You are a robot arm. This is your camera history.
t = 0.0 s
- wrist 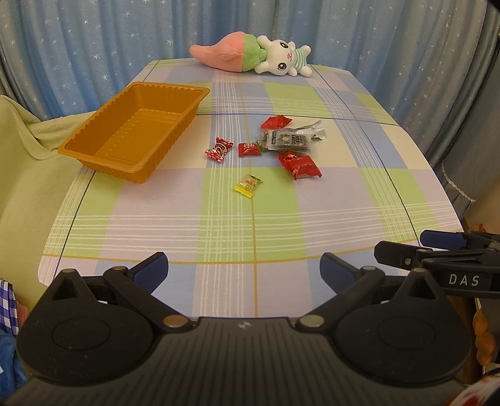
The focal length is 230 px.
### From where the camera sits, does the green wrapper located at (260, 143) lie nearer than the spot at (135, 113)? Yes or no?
Yes

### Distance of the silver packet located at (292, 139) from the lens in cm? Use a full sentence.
The distance from the camera to the silver packet located at (292, 139) comes out to 41.3 centimeters.

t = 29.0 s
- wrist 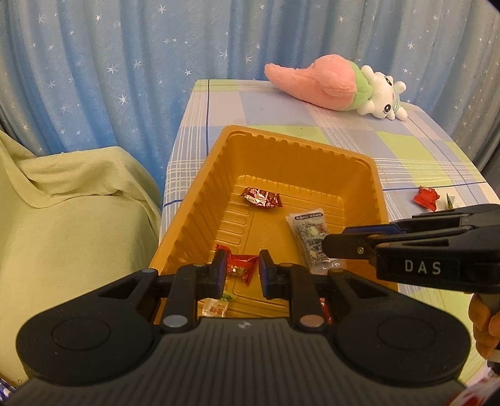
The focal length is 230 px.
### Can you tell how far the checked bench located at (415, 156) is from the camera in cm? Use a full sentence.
Looking through the camera, the checked bench located at (415, 156) is about 41.6 centimeters away.

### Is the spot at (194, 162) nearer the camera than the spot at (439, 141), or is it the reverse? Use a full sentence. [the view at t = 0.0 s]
When the spot at (194, 162) and the spot at (439, 141) are compared by distance to the camera, the closer is the spot at (194, 162).

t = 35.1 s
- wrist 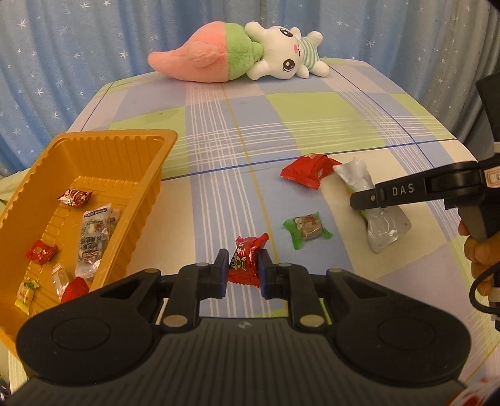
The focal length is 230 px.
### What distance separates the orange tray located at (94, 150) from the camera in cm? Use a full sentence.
Relative to the camera, the orange tray located at (94, 150) sits at a depth of 25.8 centimeters.

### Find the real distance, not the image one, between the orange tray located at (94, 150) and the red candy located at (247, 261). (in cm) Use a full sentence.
A string stretched from the orange tray located at (94, 150) to the red candy located at (247, 261) would measure 25.1 centimeters.

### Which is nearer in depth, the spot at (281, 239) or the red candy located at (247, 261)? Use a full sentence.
Of the spot at (281, 239) and the red candy located at (247, 261), the camera is closer to the red candy located at (247, 261).

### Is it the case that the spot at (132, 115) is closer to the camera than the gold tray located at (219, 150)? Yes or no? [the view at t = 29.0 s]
No

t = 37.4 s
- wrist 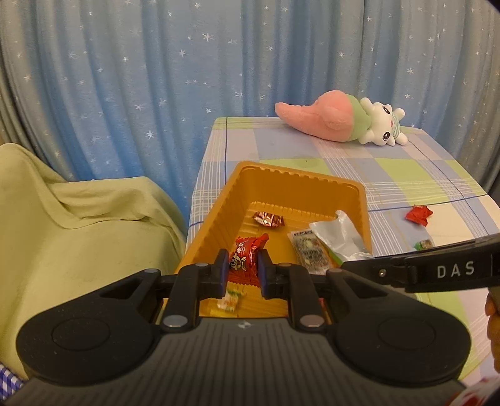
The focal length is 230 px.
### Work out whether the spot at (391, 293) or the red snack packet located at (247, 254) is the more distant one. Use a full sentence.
Of the spot at (391, 293) and the red snack packet located at (247, 254), the more distant from the viewpoint is the red snack packet located at (247, 254).

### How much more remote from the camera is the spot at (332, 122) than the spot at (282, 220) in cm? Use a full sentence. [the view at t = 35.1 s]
The additional distance from the camera to the spot at (332, 122), beyond the spot at (282, 220), is 10.5 centimeters.

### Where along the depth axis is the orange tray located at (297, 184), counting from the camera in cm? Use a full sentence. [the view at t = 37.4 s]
Relative to the camera, the orange tray located at (297, 184) sits at a depth of 37.8 centimeters.

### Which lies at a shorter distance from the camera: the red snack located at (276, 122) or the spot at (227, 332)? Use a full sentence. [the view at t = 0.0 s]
Of the red snack located at (276, 122) and the spot at (227, 332), the lower depth value goes to the spot at (227, 332).

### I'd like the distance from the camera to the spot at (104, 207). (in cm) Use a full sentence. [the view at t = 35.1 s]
Relative to the camera, the spot at (104, 207) sits at a depth of 23.0 centimeters.

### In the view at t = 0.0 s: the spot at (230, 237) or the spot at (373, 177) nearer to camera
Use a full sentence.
Of the two, the spot at (230, 237) and the spot at (373, 177), the one nearest the camera is the spot at (230, 237).

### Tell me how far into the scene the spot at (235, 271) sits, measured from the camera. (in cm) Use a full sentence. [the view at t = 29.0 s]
In camera coordinates, the spot at (235, 271) has a depth of 23.6 centimeters.

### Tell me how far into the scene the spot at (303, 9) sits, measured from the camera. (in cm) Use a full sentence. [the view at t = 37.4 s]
The depth of the spot at (303, 9) is 53.9 centimeters.

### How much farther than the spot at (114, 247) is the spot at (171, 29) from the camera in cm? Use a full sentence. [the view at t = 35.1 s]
The spot at (171, 29) sits deeper in the scene than the spot at (114, 247), by 36.6 centimeters.

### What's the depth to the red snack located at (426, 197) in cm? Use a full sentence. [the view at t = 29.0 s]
Seen from the camera, the red snack located at (426, 197) lies at a depth of 30.9 centimeters.

